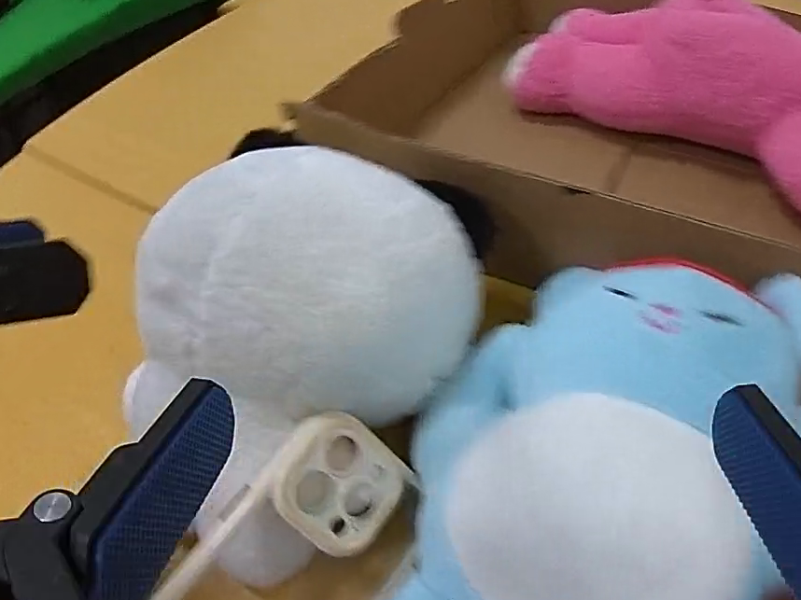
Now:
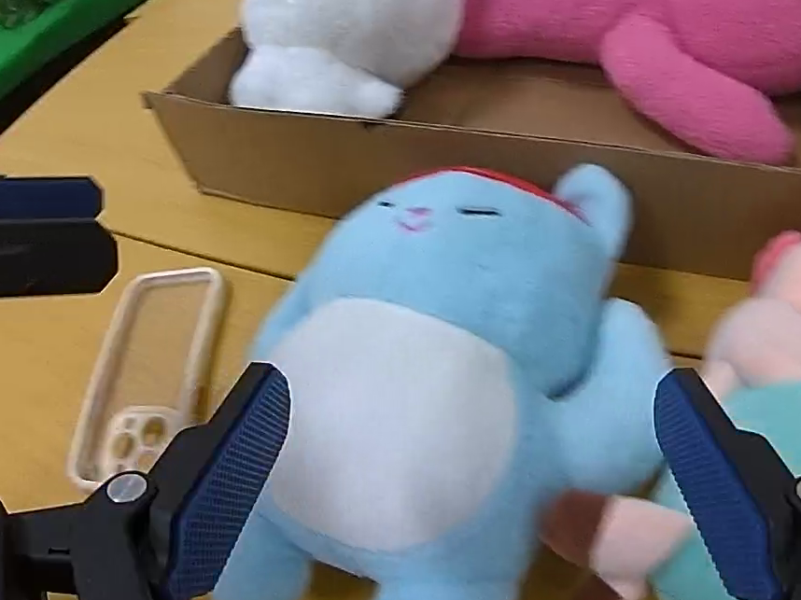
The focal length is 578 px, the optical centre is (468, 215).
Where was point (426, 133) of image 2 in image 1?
[631, 209]
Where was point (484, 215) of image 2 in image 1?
[726, 322]
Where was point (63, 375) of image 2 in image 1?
hidden
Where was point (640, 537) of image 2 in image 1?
out of view
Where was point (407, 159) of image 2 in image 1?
[600, 229]
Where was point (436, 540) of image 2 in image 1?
out of view
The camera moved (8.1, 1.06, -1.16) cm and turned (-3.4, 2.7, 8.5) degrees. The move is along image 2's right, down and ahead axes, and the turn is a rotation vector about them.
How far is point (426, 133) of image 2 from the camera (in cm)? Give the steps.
Same point in image 1: (631, 209)
Lens distortion: small
With the camera's turn undone = (631, 209) rotated by (3.4, -2.7, -8.5) degrees = (597, 153)
Disparity in x = 597 - 426 = 171 px
Pixels from centre = 597 - 468 = 129 px
Depth = (focal length * move right - pixels from centre * move ahead) / disparity = (578 * 8.1 - 129 * (-1.16)) / 171 = (4681.8 - (-149.64)) / 171 = 4831.44 / 171 = 28.3 cm
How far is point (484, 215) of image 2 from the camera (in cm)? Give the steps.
Same point in image 1: (726, 322)
Lens distortion: too large to triangulate
Estimated depth ~ 21.3 cm
